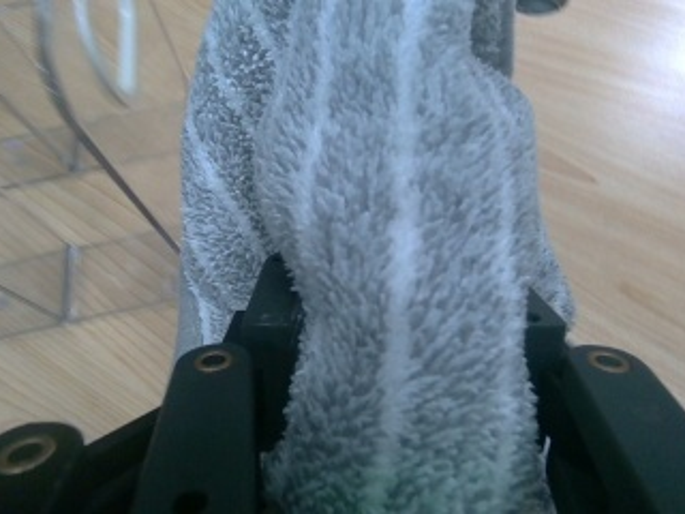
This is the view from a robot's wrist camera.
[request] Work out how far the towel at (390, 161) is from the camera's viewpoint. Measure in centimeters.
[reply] 7.4 cm
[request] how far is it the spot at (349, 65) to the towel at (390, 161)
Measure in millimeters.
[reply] 19 mm
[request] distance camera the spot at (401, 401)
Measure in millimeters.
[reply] 67 mm
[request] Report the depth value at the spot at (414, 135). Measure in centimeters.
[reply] 7.4 cm
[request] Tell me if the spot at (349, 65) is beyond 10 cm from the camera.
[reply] no
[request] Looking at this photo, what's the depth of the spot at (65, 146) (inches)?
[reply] 11.8 in
